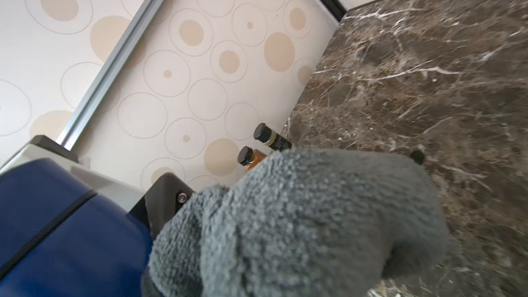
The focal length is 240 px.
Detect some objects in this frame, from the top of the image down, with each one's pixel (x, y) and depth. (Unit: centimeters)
1. black capped bottle: [262, 133]; 53.9 cm
2. orange bottle: [248, 157]; 54.2 cm

